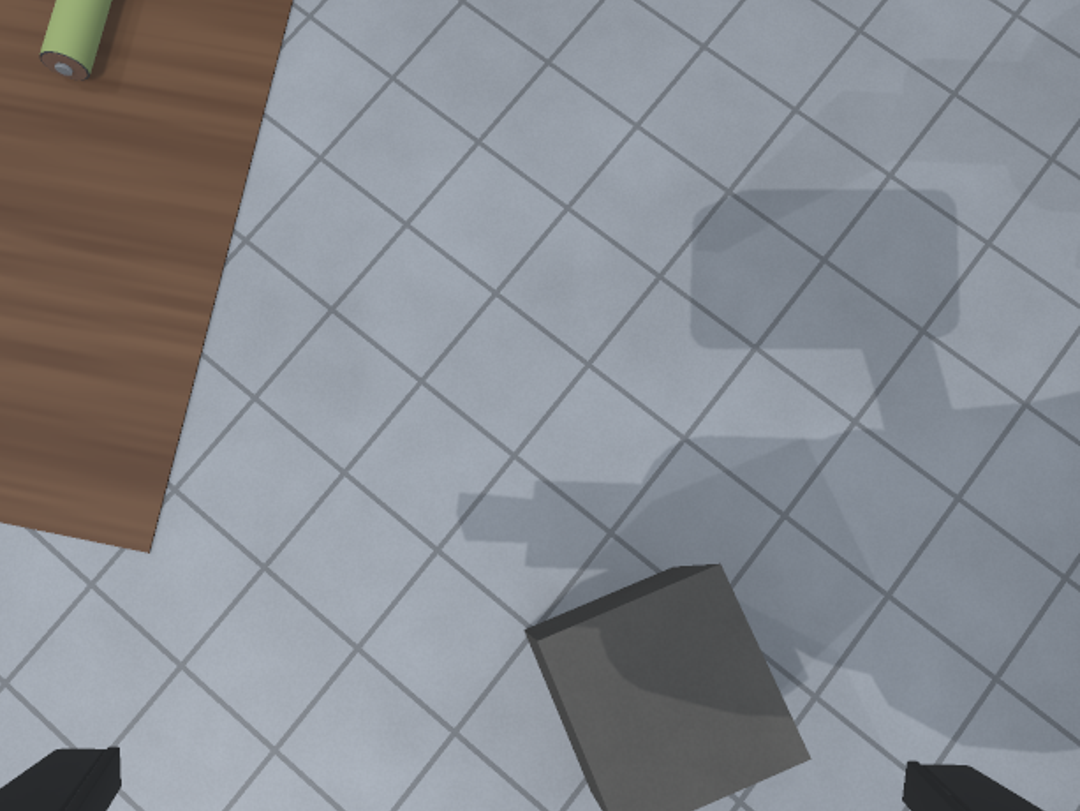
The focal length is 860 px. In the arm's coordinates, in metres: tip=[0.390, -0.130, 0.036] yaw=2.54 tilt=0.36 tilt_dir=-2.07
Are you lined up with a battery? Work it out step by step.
Battery: at (81, 7)
Spot straight below the gripper: (486, 662)
Error right in the picture ≈ -0.122 m
Error up in the picture ≈ 0.186 m
Picture right, in the arm's axes = (cos(yaw), sin(yaw)) = (cos(2.54), sin(2.54)) = (-0.824, 0.566)
Picture up, in the arm's axes = (-sin(yaw), cos(yaw)) = (-0.566, -0.824)
Move = error right × picture right + error up × picture up = -0.122 × (-0.824, 0.566) + 0.186 × (-0.566, -0.824) = (-0.005, -0.222) m
Target = tip + move = (0.390, -0.130) + (-0.005, -0.222) = (0.385, -0.352) m
Length of the move = √((-0.005)² + (-0.222)²) = 0.222 m
Lined up (within 0.02 m)? 0.222 ≥ 0.02, so no
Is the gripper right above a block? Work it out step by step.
Block: at (665, 697)
Spot straight below the gripper: (486, 662)
Error right in the picture ≈ 0.038 m
Error up in the picture ≈ -0.002 m
Picture right, in the arm's axes = (cos(yaw), sin(yaw)) = (cos(2.54), sin(2.54)) = (-0.824, 0.566)
Picture up, in the arm's axes = (-sin(yaw), cos(yaw)) = (-0.566, -0.824)
Move = error right × picture right + error up × picture up = 0.038 × (-0.824, 0.566) + (-0.002) × (-0.566, -0.824) = (-0.030, 0.023) m
Target = tip + move = (0.390, -0.130) + (-0.030, 0.023) = (0.360, -0.107) m
Length of the move = √((-0.030)² + 0.023²) = 0.038 m
Lined up (within 0.02 m)? 0.038 ≥ 0.02, so no
